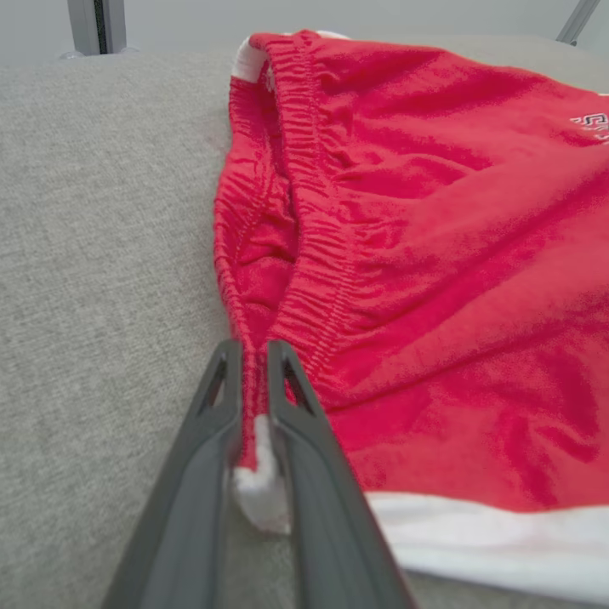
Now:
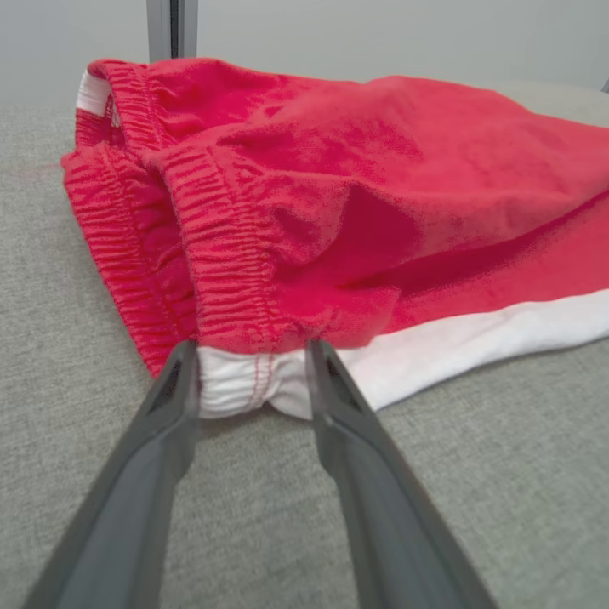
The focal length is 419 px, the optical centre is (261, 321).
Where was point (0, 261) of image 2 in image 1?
out of view
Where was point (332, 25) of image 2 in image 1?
out of view
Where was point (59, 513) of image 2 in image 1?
out of view
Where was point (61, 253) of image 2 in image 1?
out of view
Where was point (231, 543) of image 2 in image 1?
out of view
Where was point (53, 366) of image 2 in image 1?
out of view
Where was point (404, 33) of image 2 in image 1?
out of view
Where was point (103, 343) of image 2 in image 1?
out of view
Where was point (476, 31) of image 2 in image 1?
out of view
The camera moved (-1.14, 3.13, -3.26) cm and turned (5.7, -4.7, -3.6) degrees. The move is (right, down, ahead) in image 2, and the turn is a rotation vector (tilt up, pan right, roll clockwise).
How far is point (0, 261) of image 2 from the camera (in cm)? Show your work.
In image 1: out of view, so can't triangulate
Depth by eye ≈ 14.7 cm
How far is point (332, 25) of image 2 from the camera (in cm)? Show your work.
In image 1: out of view, so can't triangulate
Depth by eye ≈ 61.7 cm
